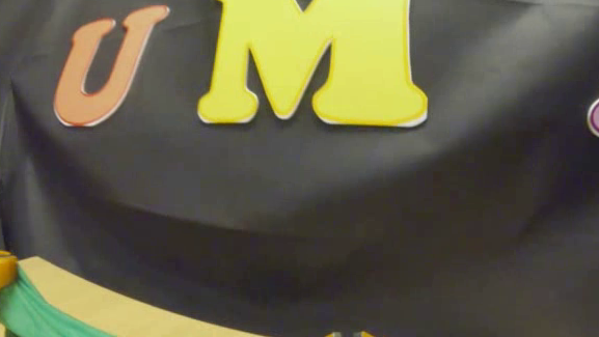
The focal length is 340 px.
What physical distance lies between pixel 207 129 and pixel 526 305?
55.4 centimetres

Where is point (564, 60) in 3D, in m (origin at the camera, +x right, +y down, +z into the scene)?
(0.313, -0.161, 0.290)

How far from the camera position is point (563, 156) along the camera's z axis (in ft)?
1.020

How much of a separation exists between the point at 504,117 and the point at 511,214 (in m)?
0.138

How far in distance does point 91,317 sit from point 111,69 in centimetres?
52.4

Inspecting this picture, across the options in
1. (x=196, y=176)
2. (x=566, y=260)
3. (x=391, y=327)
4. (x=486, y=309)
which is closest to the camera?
(x=566, y=260)

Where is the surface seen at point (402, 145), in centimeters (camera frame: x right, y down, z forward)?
(12.3, -3.2, 38.5)

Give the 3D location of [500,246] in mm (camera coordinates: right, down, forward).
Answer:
(255, 112, 356)

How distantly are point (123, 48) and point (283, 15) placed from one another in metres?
0.365

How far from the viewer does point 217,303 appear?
0.509m

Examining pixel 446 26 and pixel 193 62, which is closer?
pixel 446 26

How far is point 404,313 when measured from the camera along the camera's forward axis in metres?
0.411

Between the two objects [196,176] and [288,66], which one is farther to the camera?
[196,176]

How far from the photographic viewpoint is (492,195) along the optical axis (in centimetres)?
35.4

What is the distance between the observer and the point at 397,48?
384 mm

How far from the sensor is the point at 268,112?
1.498 ft

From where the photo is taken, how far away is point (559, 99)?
0.989 feet

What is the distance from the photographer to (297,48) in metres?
0.440

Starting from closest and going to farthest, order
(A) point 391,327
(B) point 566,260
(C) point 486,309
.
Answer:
1. (B) point 566,260
2. (C) point 486,309
3. (A) point 391,327

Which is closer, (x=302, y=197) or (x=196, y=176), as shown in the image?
(x=302, y=197)

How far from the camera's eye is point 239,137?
47.2 cm

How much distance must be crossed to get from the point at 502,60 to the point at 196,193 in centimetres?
47.3

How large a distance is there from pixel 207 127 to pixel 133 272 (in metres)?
0.356
